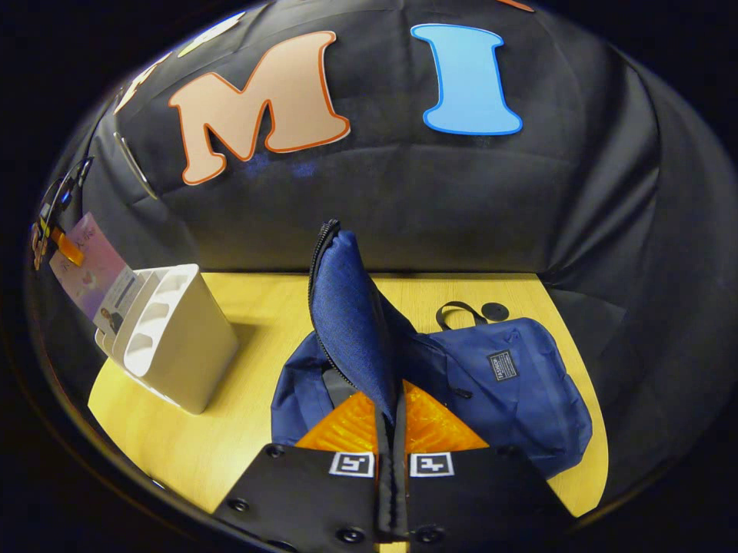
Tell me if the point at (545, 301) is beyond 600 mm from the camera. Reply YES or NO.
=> NO
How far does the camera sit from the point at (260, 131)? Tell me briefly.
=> Close to 313 mm.
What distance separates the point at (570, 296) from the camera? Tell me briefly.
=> About 421 mm.
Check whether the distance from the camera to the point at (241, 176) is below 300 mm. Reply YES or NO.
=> NO
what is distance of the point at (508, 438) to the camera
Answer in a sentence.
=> It's about 177 mm away.
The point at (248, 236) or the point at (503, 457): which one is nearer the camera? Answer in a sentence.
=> It looks like the point at (503, 457) is nearer.
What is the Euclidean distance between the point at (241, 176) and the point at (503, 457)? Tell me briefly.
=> Just about 524 mm.
